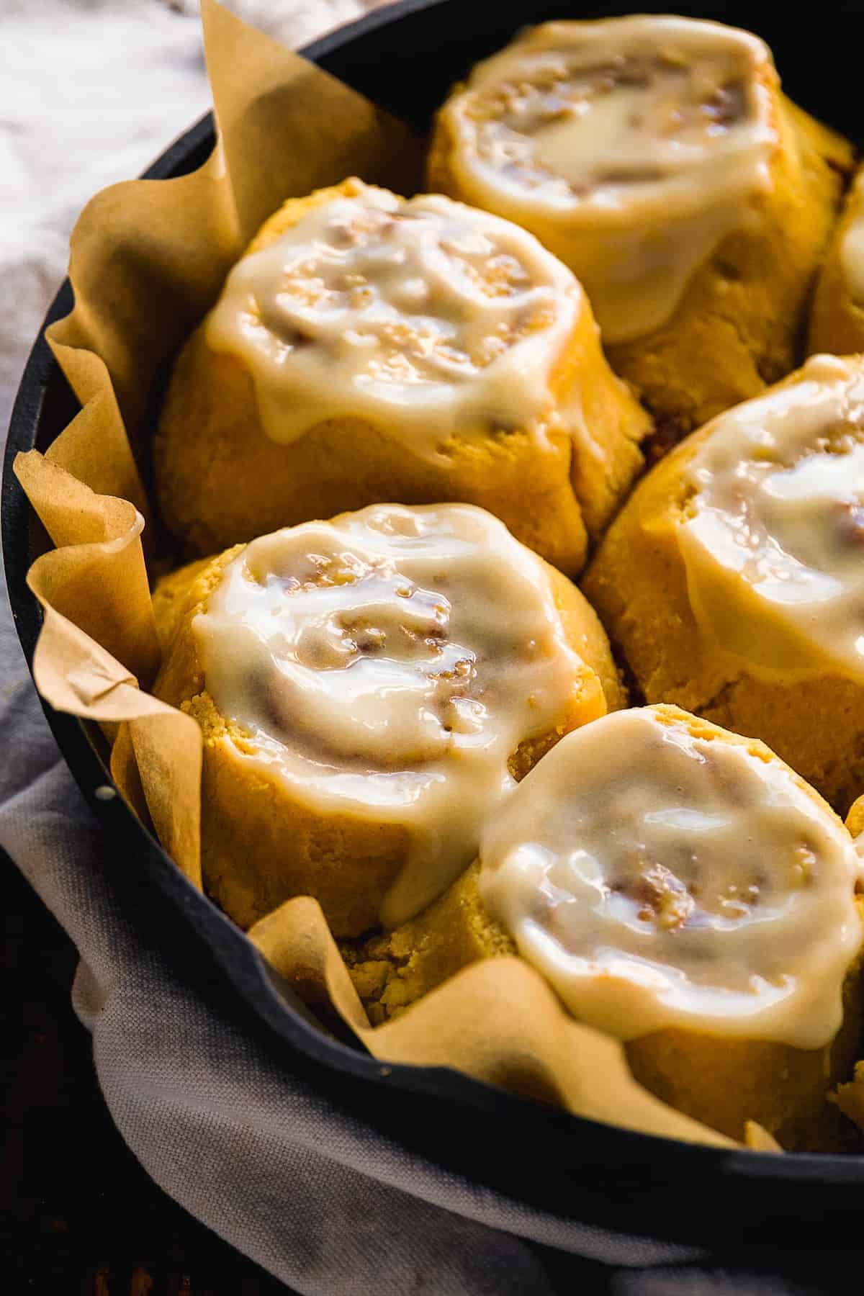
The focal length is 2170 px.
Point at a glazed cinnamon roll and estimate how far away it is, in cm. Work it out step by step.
Location: (397, 379)
Edges: (175, 375), (622, 382)
Size in pixels = sqrt((622 - 175)^2 + (382 - 375)^2) = 447 px
True size ≈ 7.0 cm
Depth = focal length * true size / size in pixels = 2170 * 7.0 / 447 = 34.0 cm
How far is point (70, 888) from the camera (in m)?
0.327
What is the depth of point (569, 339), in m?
0.337
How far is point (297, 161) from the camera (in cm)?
38.9
